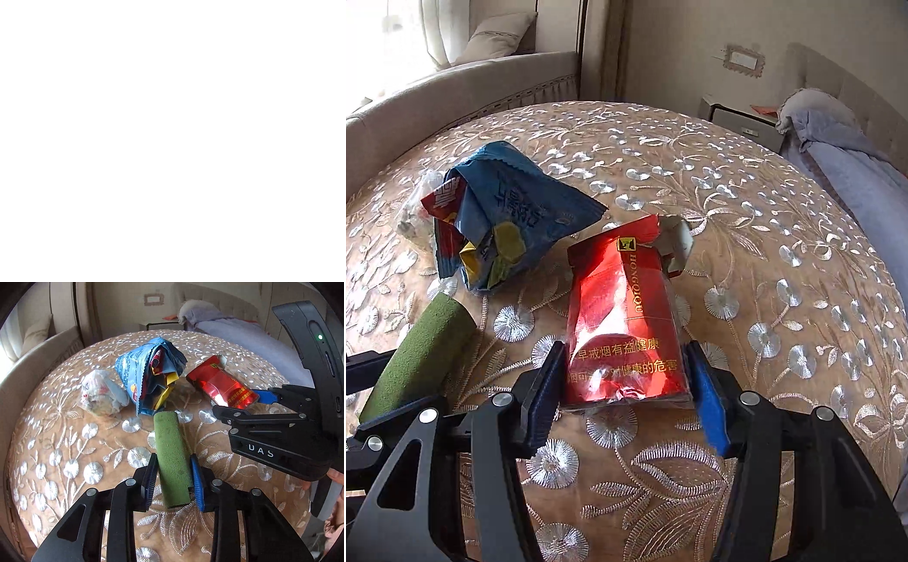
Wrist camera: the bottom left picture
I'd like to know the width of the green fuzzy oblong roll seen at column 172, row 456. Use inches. 1.0 inches.
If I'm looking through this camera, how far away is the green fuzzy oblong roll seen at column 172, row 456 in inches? 4.1 inches.
